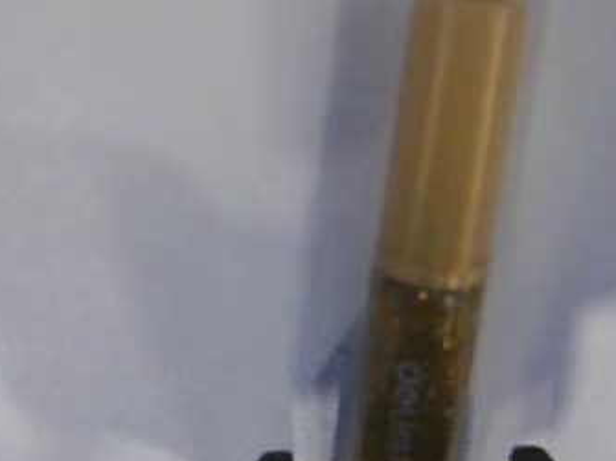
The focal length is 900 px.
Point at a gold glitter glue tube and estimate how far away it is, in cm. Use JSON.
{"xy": [466, 32], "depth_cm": 9.9}
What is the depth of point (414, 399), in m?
0.12
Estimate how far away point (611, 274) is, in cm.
11.8
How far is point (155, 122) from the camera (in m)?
0.11
